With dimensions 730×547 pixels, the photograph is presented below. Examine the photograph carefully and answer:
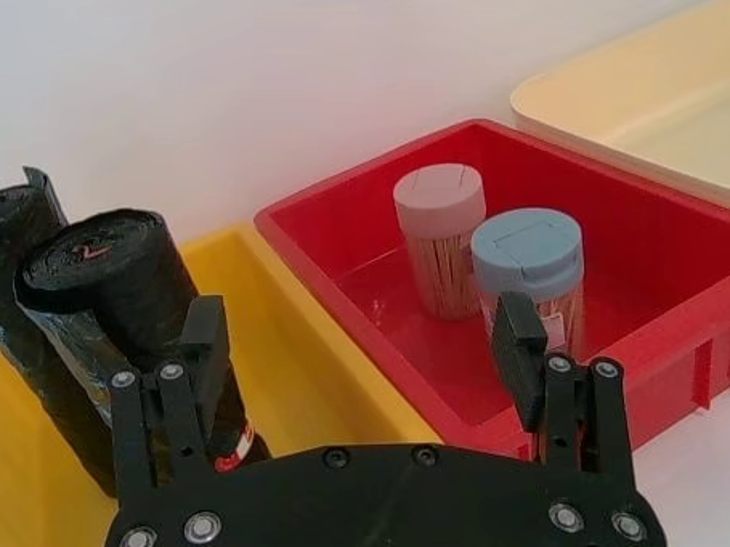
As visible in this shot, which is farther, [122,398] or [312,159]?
[312,159]

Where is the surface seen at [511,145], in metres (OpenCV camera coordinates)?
(0.100, -0.088, 0.433)

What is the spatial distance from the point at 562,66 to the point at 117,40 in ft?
1.165

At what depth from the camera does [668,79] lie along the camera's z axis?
57.2cm

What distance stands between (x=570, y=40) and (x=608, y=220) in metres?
0.254

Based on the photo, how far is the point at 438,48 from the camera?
490mm

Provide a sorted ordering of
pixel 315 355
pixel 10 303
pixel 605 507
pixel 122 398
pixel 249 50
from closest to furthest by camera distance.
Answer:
pixel 605 507 < pixel 122 398 < pixel 10 303 < pixel 315 355 < pixel 249 50

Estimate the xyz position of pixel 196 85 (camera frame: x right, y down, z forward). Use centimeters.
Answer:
(-11.0, -12.3, 40.7)

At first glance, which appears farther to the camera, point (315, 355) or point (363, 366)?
point (315, 355)

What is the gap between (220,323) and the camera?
16.5cm

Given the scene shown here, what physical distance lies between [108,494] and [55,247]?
18.4 centimetres

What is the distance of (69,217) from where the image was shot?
0.395 meters

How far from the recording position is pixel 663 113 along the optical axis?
57.4 centimetres

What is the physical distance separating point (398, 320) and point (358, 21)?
8.52 inches

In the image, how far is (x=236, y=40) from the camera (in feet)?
1.343

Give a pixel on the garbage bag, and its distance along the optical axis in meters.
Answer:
(108, 294), 0.178 meters

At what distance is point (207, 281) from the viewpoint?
41.3 centimetres

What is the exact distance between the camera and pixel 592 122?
539mm
